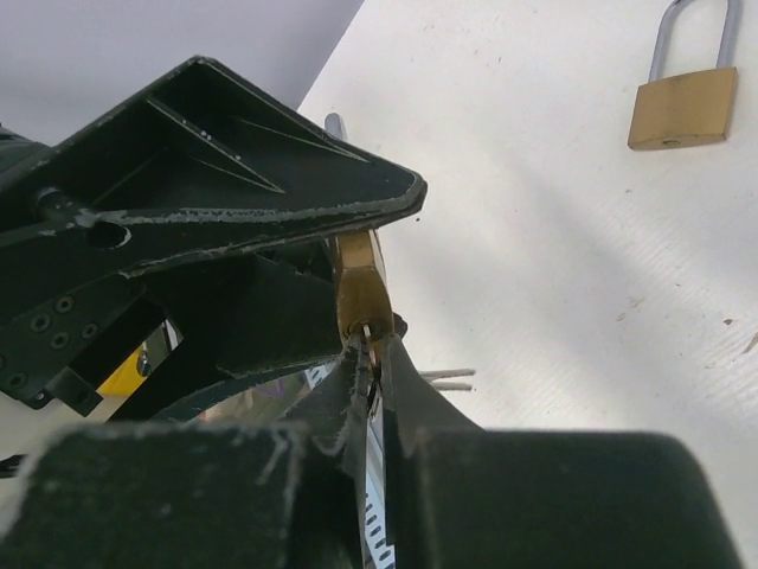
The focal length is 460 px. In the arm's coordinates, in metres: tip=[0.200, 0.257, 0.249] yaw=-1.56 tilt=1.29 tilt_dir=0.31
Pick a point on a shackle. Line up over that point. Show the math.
Shackle: at (727, 64)
Where the gripper would land: (627, 383)
Error right in the image ~ 0.090 m
Error up in the image ~ 0.200 m
Image right, in the arm's axes = (cos(yaw), sin(yaw)) = (cos(-1.56), sin(-1.56)) = (0.011, -1.000)
Image up, in the arm's axes = (-sin(yaw), cos(yaw)) = (1.000, 0.011)
Move = error right * image right + error up * image up = 0.090 * (0.011, -1.000) + 0.200 * (1.000, 0.011) = (0.201, -0.088) m
Goal = tip + move = (0.200, 0.257) + (0.201, -0.088) = (0.401, 0.169) m
Length of the move = sqrt(0.201**2 + (-0.088)**2) = 0.219 m
Lined up to begin with (within 0.02 m)? 0.219 >= 0.02, so no
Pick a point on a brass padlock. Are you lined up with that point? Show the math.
Brass padlock: at (682, 112)
Where the gripper would land: (627, 383)
Error right in the image ~ 0.064 m
Error up in the image ~ 0.170 m
Image right, in the arm's axes = (cos(yaw), sin(yaw)) = (cos(-1.56), sin(-1.56)) = (0.011, -1.000)
Image up, in the arm's axes = (-sin(yaw), cos(yaw)) = (1.000, 0.011)
Move = error right * image right + error up * image up = 0.064 * (0.011, -1.000) + 0.170 * (1.000, 0.011) = (0.171, -0.062) m
Goal = tip + move = (0.200, 0.257) + (0.171, -0.062) = (0.371, 0.195) m
Length of the move = sqrt(0.171**2 + (-0.062)**2) = 0.182 m
Lined up (within 0.02 m)? 0.182 >= 0.02, so no
